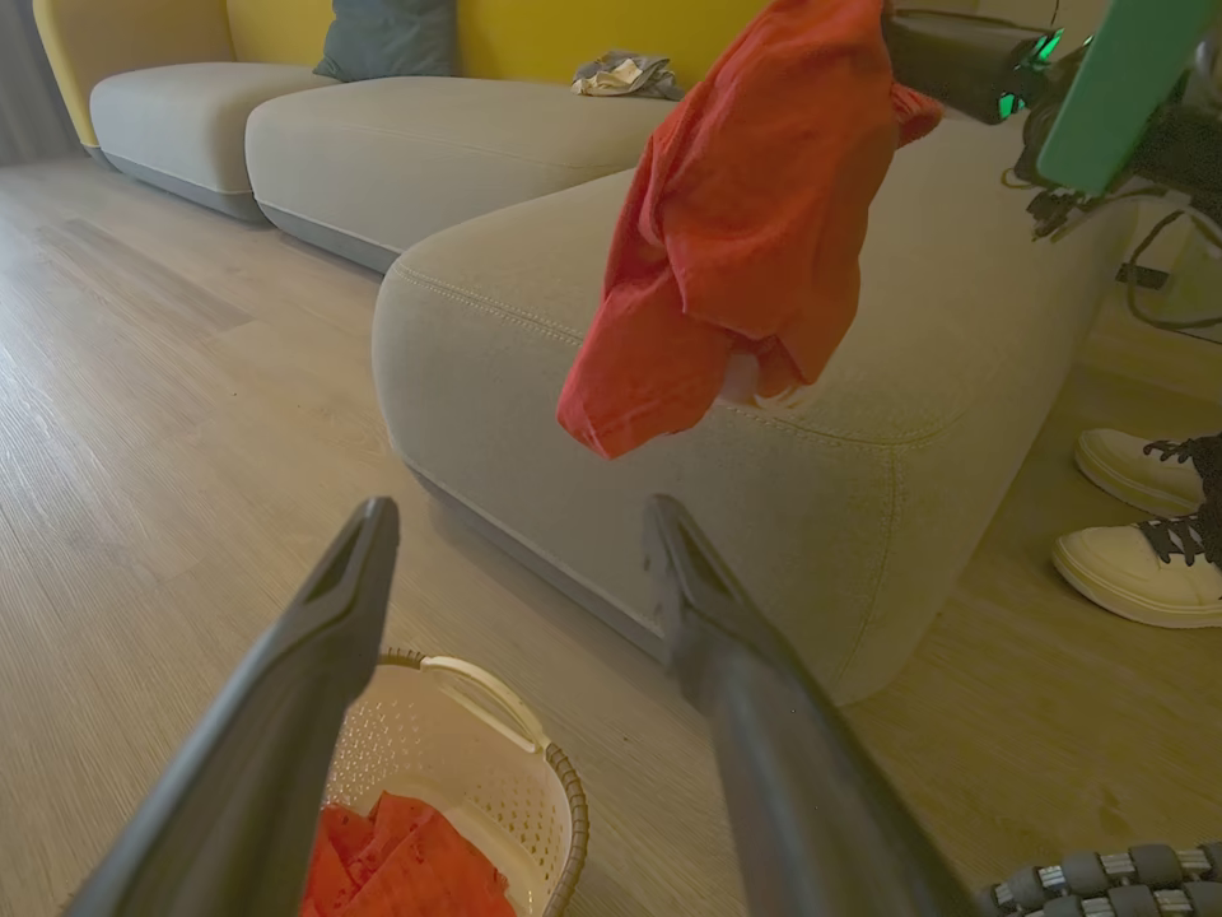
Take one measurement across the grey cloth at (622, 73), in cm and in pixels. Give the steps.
Real span ≈ 19.1 cm
Endpoints: (577, 71), (675, 77)
Apparent span = √((675 − 577)² + (77 − 71)²) = 98 px
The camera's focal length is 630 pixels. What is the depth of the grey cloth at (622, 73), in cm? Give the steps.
Depth = focal length × real span ÷ apparent span = 630 × 19.1 ÷ 98 = 122.8 cm
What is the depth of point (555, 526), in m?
0.565
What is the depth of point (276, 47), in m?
2.147
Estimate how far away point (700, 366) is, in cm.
25.0
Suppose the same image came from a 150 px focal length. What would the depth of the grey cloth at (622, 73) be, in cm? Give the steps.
Depth = focal length × real span ÷ apparent span = 150 × 19.1 ÷ 98 = 29.2 cm
